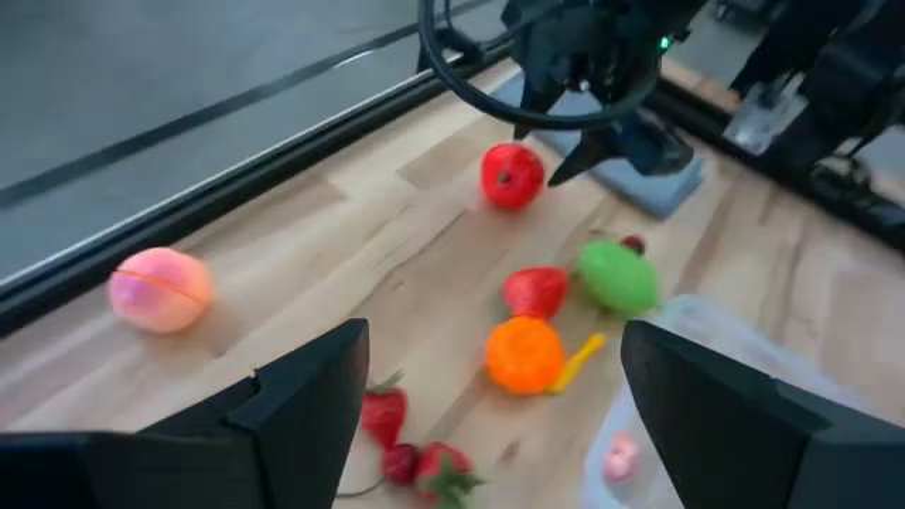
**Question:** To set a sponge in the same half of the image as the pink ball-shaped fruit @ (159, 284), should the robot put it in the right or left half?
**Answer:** left

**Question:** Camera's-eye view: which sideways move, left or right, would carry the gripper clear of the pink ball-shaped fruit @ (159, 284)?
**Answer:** right

